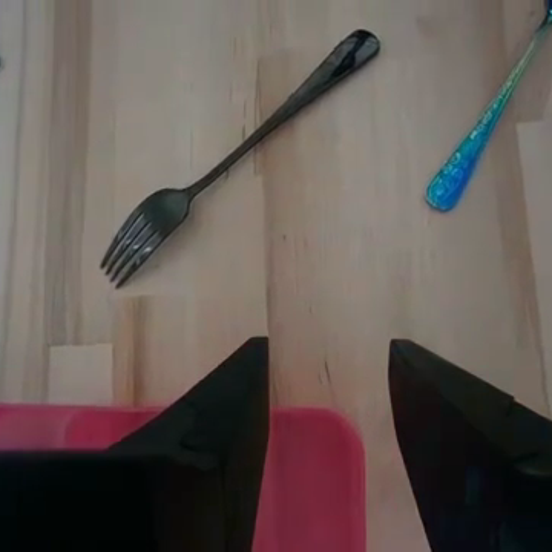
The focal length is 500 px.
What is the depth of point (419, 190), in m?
0.27
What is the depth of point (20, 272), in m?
0.31
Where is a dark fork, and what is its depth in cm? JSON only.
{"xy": [151, 223], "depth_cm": 28.0}
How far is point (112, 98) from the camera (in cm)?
31.2
